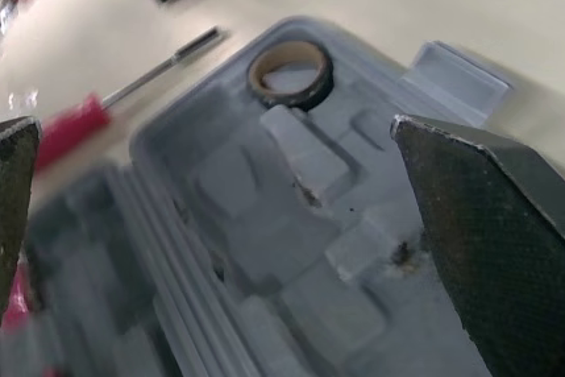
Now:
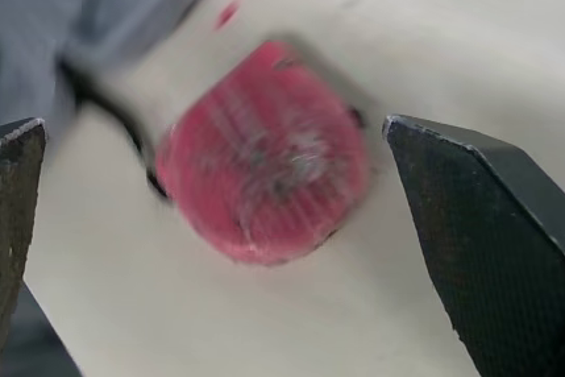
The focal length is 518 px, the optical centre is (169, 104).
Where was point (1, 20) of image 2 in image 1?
[214, 374]
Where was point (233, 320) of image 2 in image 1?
out of view
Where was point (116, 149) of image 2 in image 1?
out of view
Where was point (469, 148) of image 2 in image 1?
on the gripper
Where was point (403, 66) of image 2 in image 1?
out of view
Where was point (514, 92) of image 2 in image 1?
out of view
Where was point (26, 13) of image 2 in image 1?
out of view
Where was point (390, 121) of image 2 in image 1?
on the gripper
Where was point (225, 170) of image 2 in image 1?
out of view
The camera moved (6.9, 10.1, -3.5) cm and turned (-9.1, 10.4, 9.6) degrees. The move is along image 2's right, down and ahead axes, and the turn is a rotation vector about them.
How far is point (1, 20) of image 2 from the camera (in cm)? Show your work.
In image 1: (214, 374)
Lens distortion: small
Without the rotation = (214, 374) rotated by (9.1, -10.4, -9.6) degrees = (155, 273)
Shift in y = 273 - 20 = 253 px
Pixels from centre = 273 - 104 = 169 px
Depth = (focal length × move down - pixels from centre × move ahead) / shift = (518 × 10.1 - 169 × (-3.5)) / 253 = (5231.8 - (-591.5)) / 253 = 5823.3 / 253 = 23.0 cm
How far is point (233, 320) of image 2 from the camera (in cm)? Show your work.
In image 1: out of view, so can't triangulate
Depth ≈ 14.5 cm
